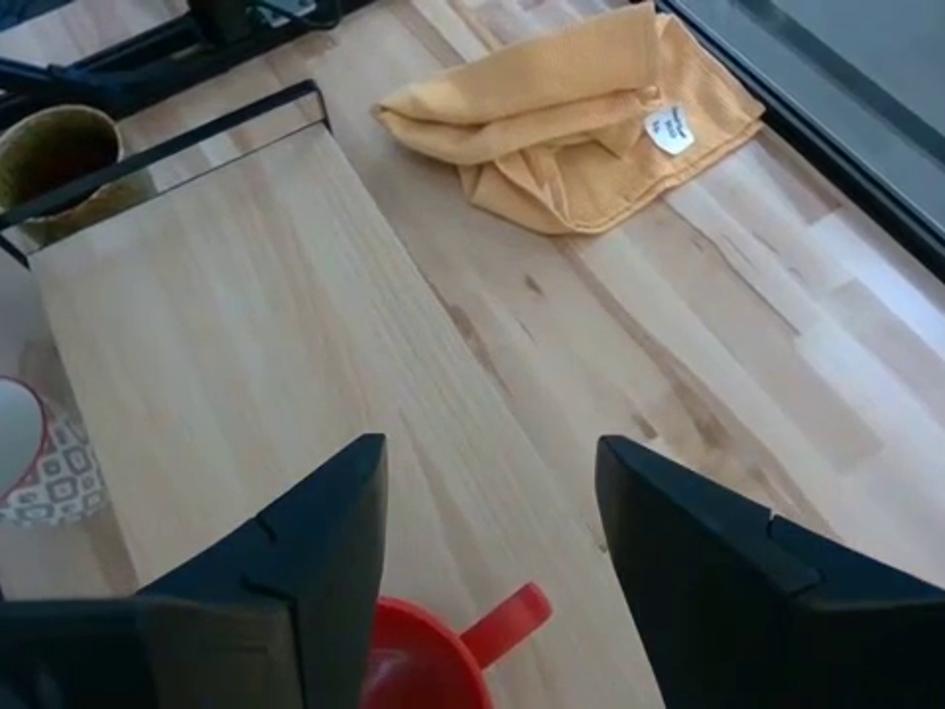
Can you tell me whether the red mug @ (426, 660) is more than 8 cm from the gripper's fingertips in a straight line?
A. No
B. Yes
B.
In the camera view, which horizontal direction from the gripper is the handle @ (518, 617) in?
A. right
B. left
A.
